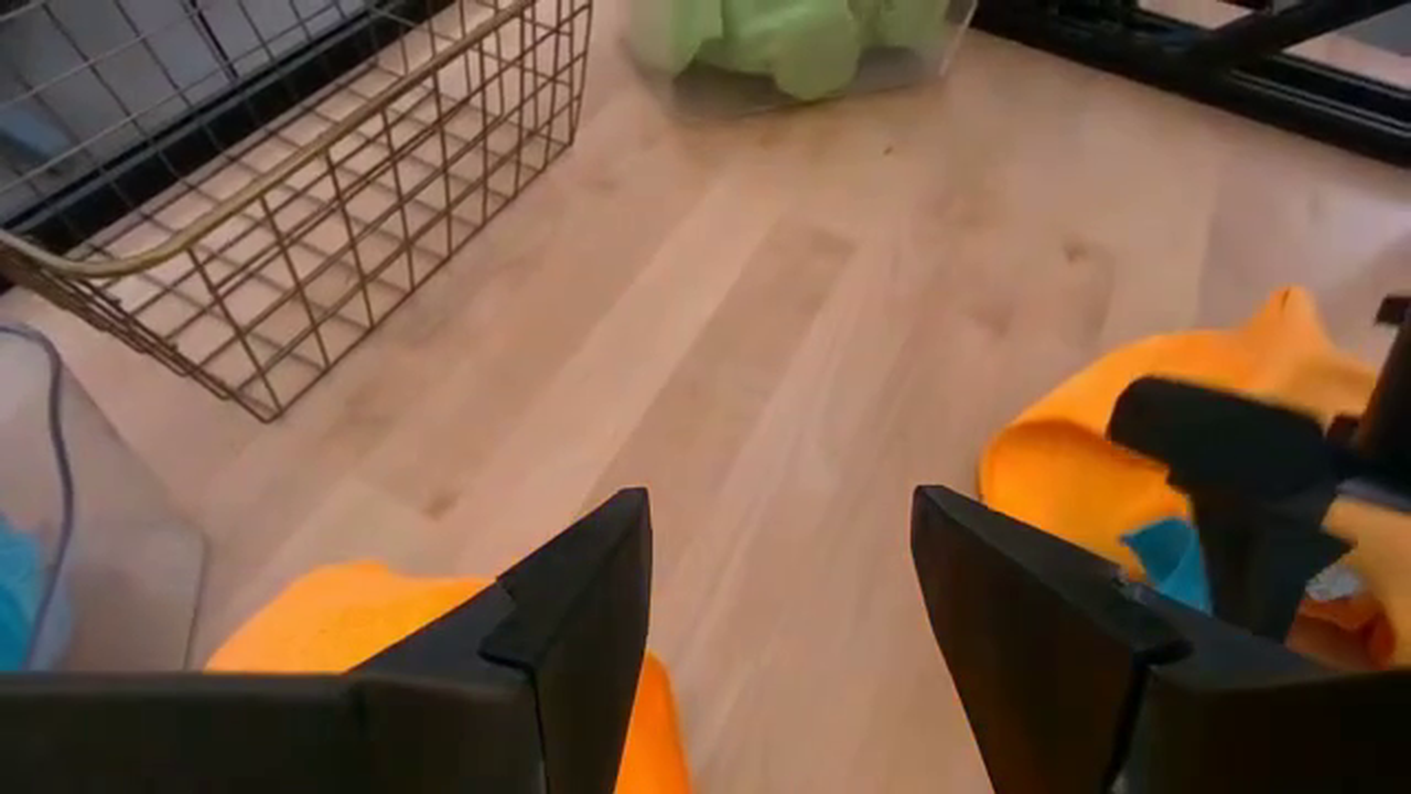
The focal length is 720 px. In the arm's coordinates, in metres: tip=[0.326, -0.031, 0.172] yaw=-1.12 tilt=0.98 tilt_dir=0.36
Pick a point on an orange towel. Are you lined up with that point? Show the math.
Orange towel: pixel (356, 605)
Where the gripper would land if lowered vertically: (676, 750)
Gap right in the image ≈ -0.106 m
Gap up in the image ≈ 0.031 m
Image right, in the arm's axes = (cos(yaw), sin(yaw)) = (cos(-1.12), sin(-1.12)) = (0.436, -0.900)
Image up, in the arm's axes = (-sin(yaw), cos(yaw)) = (0.900, 0.436)
Move = gap right × image right + gap up × image up = -0.106 × (0.436, -0.900) + 0.031 × (0.900, 0.436) = (-0.018, 0.109) m
Goal = tip + move = (0.326, -0.031) + (-0.018, 0.109) = (0.308, 0.078) m
Distance to move = √((-0.018)² + 0.109²) = 0.110 m
Lined up (within 0.02 m)? 0.110 ≥ 0.02, so no
